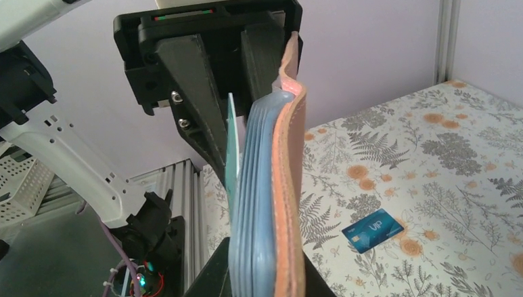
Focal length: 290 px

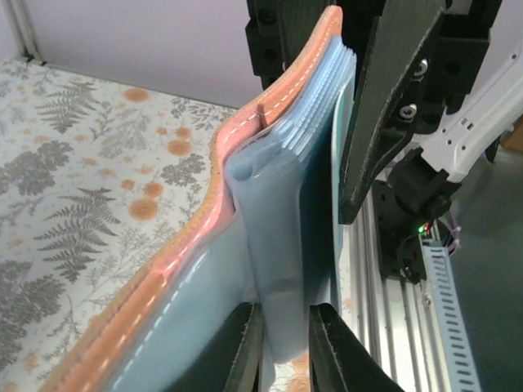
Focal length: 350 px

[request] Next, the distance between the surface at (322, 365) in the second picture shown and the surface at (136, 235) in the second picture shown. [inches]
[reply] About 18.6 inches
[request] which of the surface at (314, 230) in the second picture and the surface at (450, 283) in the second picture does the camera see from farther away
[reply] The surface at (450, 283) in the second picture
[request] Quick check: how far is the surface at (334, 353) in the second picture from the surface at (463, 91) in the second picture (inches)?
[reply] About 5.4 inches
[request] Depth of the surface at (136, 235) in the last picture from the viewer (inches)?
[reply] About 19.8 inches
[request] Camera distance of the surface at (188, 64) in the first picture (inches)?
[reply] About 5.2 inches
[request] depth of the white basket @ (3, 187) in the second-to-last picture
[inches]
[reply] About 37.3 inches
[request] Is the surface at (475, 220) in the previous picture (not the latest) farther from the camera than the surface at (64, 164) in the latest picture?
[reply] No
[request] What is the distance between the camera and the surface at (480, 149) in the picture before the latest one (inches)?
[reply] About 21.9 inches
